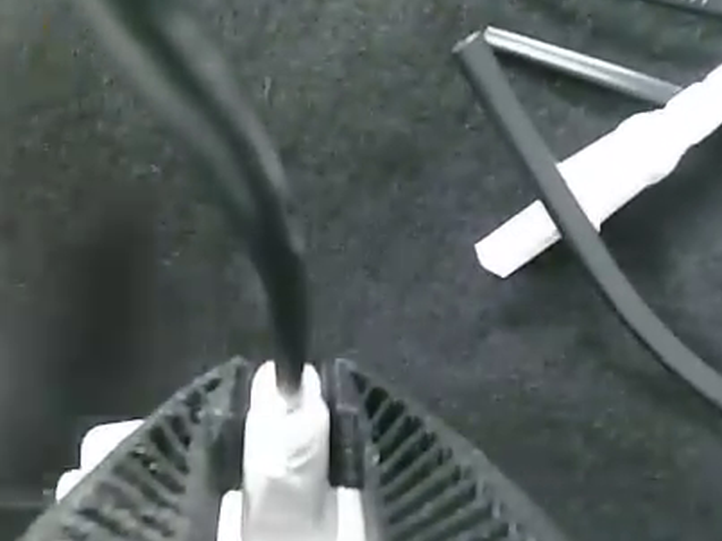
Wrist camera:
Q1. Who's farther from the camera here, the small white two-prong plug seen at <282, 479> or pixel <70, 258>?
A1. The more distant is pixel <70, 258>.

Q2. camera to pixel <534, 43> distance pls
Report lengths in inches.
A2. Roughly 6.2in from the viewpoint.

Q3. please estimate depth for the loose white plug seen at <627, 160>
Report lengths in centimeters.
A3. About 13.4cm from the camera.

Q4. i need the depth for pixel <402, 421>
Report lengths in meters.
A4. About 0.114m.

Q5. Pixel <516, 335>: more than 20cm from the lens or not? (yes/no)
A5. no

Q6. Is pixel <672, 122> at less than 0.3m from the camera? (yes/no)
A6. yes

